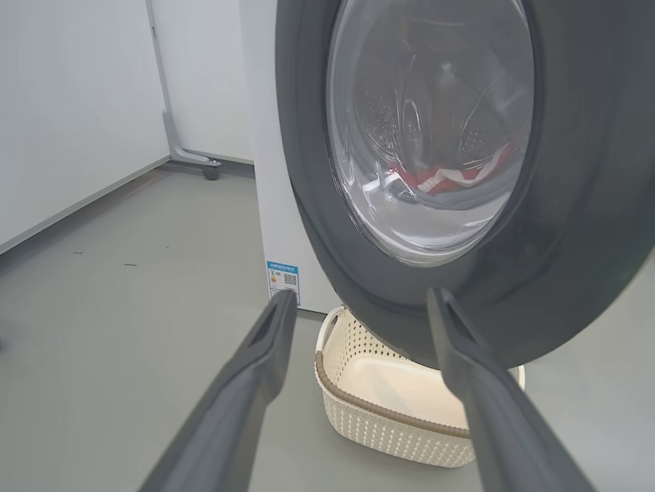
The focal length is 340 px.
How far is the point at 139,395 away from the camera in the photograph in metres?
0.57

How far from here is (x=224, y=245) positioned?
96.9 centimetres

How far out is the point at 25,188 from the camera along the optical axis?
2.740 feet

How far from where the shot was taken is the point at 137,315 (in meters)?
0.73

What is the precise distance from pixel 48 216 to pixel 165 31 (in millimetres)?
644

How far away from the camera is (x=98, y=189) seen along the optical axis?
104.1cm

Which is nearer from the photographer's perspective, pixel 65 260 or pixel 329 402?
pixel 329 402

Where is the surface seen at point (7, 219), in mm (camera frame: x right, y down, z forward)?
(-736, -61, 807)

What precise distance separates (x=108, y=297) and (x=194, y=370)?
0.31 m

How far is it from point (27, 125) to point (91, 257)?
1.088 ft

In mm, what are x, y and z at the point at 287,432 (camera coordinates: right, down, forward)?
(-63, 296, 523)

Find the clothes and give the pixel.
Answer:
(445, 178)

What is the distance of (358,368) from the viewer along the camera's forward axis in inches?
24.46

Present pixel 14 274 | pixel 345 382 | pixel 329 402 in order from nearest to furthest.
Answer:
pixel 329 402 → pixel 345 382 → pixel 14 274

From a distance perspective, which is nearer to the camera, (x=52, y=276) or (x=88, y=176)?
(x=52, y=276)

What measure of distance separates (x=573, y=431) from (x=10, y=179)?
1.27 m

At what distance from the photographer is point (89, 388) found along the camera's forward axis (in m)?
0.58

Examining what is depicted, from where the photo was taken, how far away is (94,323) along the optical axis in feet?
2.33
